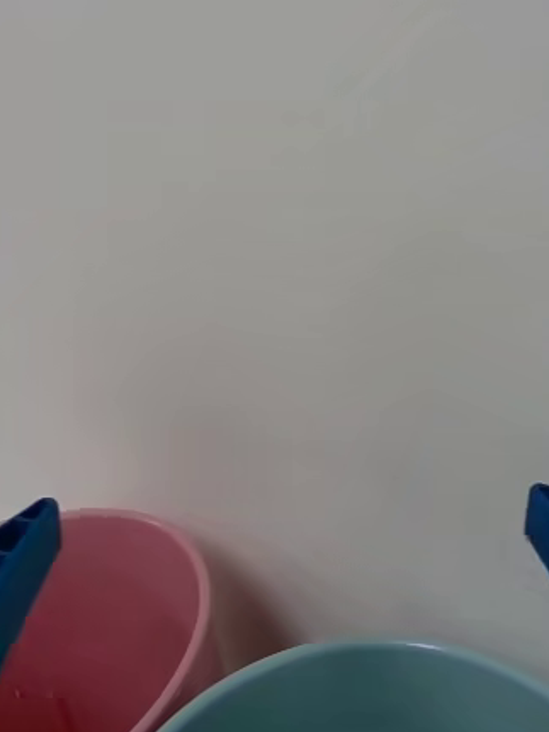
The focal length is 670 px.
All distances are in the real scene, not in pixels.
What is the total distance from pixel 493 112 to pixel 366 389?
0.102m

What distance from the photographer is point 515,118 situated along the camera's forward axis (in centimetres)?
16.3

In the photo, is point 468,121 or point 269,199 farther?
point 269,199

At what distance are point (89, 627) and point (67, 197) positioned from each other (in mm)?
226

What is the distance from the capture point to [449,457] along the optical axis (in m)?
0.222

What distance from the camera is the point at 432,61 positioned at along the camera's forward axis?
0.170m

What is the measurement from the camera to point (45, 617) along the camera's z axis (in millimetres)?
362

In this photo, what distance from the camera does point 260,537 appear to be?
0.311 metres

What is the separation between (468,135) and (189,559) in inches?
8.54

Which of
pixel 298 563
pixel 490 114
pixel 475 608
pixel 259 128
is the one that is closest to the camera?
pixel 490 114

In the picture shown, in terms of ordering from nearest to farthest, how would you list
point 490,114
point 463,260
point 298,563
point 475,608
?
point 490,114
point 463,260
point 475,608
point 298,563

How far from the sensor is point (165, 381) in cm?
30.8

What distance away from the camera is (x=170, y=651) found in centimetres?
35.0

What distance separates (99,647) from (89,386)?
14.2 cm

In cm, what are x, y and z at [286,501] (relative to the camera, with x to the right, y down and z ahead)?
(0.5, 5.7, 28.9)

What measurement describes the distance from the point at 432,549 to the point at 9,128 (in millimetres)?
259

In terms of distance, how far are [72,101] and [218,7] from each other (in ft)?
0.297

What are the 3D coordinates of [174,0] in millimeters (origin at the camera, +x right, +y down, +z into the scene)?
(-34, -122, 215)

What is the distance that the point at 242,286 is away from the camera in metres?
0.250

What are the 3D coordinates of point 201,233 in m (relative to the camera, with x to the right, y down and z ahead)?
(-0.028, -0.051, 0.252)

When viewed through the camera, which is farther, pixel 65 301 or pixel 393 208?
pixel 65 301

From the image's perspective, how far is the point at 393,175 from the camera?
0.191 meters

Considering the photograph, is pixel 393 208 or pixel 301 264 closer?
pixel 393 208
